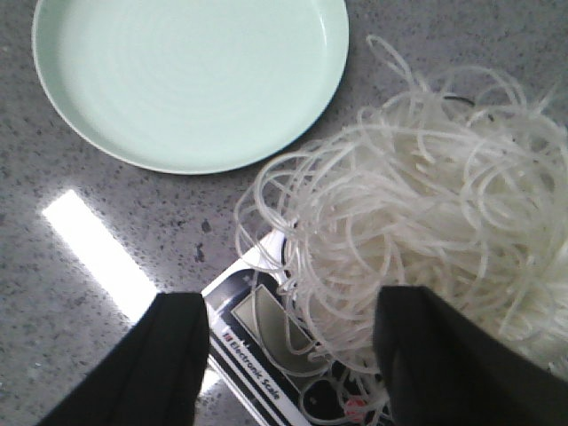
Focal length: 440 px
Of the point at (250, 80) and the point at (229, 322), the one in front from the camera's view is the point at (229, 322).
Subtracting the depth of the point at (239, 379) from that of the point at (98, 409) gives -153mm.
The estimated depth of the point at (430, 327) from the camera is 92mm.
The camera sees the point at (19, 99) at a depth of 263mm.
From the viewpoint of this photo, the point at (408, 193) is 172mm away.
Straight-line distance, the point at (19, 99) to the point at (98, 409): 250mm.
